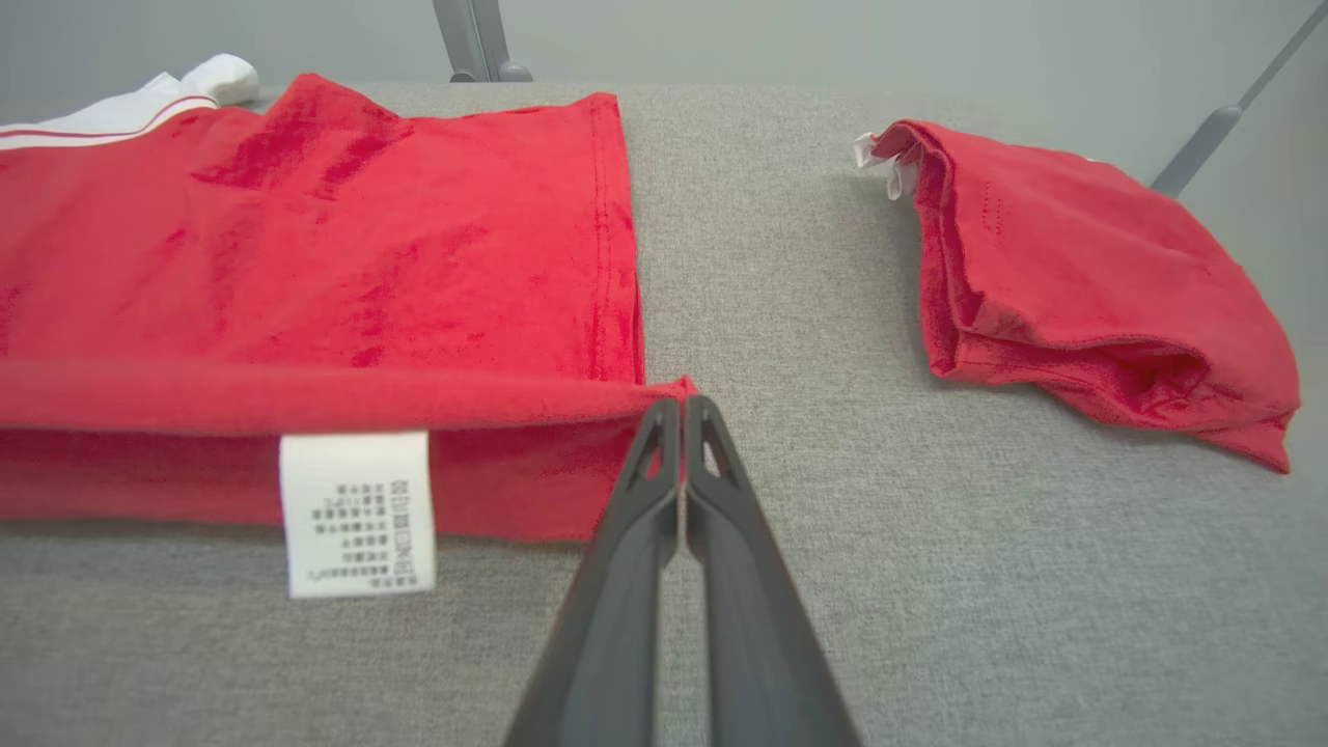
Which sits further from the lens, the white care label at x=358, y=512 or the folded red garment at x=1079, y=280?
folded red garment

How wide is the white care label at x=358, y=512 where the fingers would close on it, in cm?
2.6

